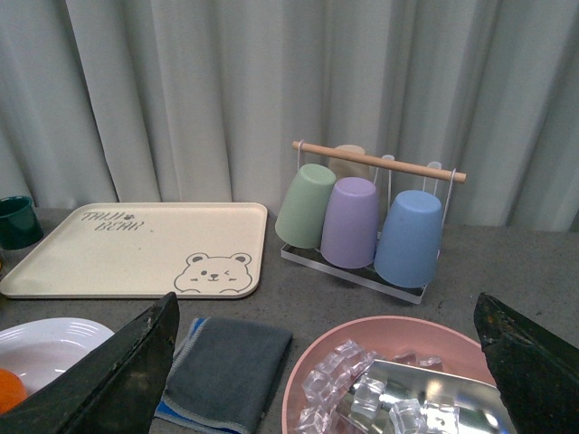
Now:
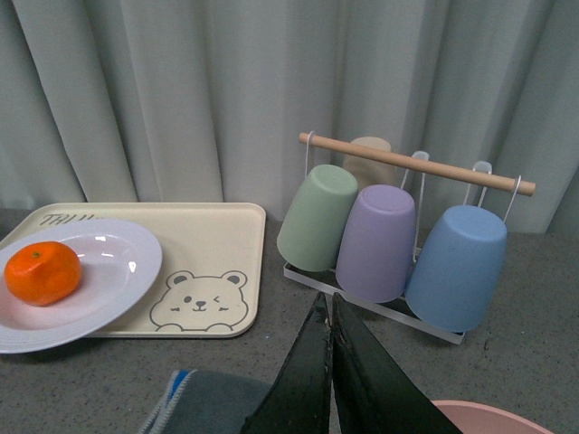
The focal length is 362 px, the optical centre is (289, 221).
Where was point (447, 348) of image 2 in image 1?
[409, 307]
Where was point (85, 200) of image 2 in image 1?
[117, 200]
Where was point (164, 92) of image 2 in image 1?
[186, 111]
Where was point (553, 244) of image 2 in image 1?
[508, 234]
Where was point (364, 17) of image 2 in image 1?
[343, 52]
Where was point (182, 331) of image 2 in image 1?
[199, 294]
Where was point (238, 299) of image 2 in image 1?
[244, 273]
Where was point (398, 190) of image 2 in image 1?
[365, 180]
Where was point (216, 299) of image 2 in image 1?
[226, 273]
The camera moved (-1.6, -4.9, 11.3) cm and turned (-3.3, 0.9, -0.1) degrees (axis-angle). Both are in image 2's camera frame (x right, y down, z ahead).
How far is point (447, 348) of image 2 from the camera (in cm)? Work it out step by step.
In image 1: (409, 307)
Lens distortion: small
With the camera's turn undone = (409, 307) rotated by (3.3, -0.9, 0.1) degrees = (401, 285)
Parallax in y = 285 − 348 = -63 px
Pixels from centre = 285 − 221 = 64 px
Depth = (focal length × move down − pixels from centre × move ahead) ÷ parallax = (362 × (-4.9) − 64 × 11.3) ÷ (-63) = (-1773.8 − 723.2) ÷ (-63) = -2497 ÷ (-63) = 39.6 cm
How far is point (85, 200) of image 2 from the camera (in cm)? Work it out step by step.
In image 1: (117, 200)
Lens distortion: small
With the camera's turn undone = (117, 200) rotated by (3.3, -0.9, 0.1) degrees = (109, 178)
Parallax in x = 109 − 85 = 24 px
Pixels from centre = 109 − 289 = -180 px
Depth = (focal length × move right − pixels from centre × move ahead) ÷ parallax = (362 × (-1.6) − (-180) × 11.3) ÷ 24 = (-579.2 − (-2034)) ÷ 24 = 1454.8 ÷ 24 = 60.6 cm
